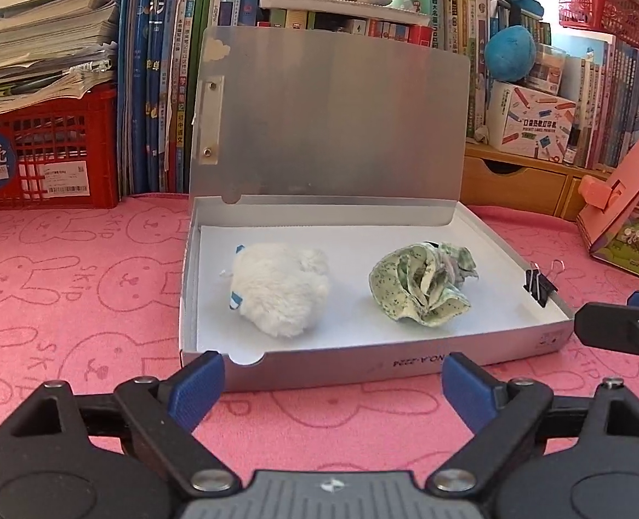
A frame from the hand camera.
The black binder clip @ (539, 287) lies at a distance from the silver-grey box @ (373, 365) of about 0.187 m.
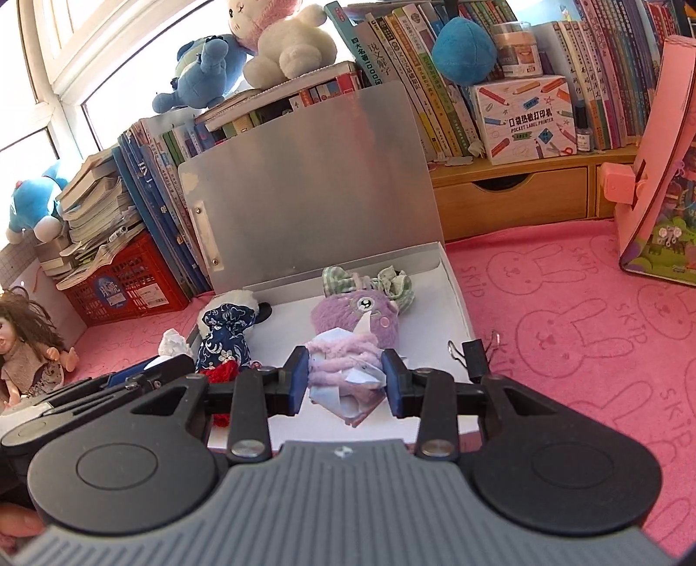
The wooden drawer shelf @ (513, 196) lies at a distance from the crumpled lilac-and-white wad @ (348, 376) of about 0.322 m.
